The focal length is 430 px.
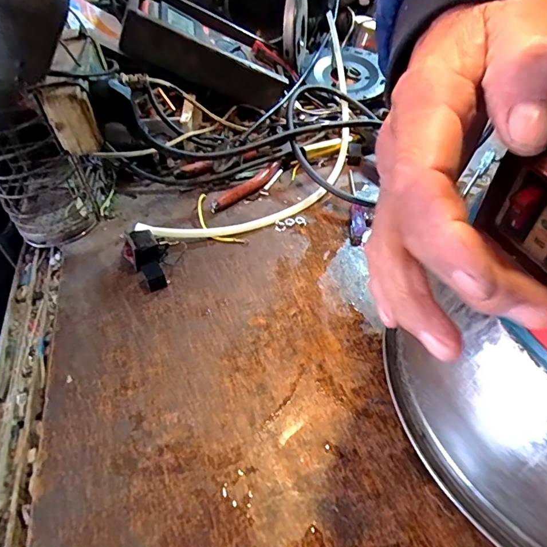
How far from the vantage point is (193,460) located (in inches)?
10.77

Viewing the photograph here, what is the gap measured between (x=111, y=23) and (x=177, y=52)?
126mm

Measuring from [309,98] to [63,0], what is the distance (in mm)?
427

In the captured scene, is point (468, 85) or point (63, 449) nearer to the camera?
point (468, 85)

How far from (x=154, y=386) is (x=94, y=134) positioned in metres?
0.22

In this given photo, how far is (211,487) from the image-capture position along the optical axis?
26.1 centimetres

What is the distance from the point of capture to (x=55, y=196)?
461mm

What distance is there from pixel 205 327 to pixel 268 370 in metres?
0.07

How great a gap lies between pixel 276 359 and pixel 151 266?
143 mm

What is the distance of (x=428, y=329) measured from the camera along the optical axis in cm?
17.2

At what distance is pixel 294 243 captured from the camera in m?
0.43

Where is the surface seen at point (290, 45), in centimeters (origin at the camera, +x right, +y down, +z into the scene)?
(2.3, -30.7, 58.1)

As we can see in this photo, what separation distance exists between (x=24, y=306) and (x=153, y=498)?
216 millimetres

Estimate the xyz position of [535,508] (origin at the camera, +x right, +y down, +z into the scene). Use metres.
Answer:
(0.128, 0.115, 0.210)

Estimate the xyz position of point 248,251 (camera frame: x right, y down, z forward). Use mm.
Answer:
(-24, -21, 415)

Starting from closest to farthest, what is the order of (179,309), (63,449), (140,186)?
(63,449), (179,309), (140,186)

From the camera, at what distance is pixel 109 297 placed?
368 mm

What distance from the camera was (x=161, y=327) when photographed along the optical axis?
347 millimetres

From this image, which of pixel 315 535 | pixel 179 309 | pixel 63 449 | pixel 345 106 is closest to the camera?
pixel 315 535

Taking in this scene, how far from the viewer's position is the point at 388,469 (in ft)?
0.88

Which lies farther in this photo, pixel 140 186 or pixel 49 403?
pixel 140 186

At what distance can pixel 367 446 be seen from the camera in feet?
0.92

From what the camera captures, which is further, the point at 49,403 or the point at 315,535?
the point at 49,403
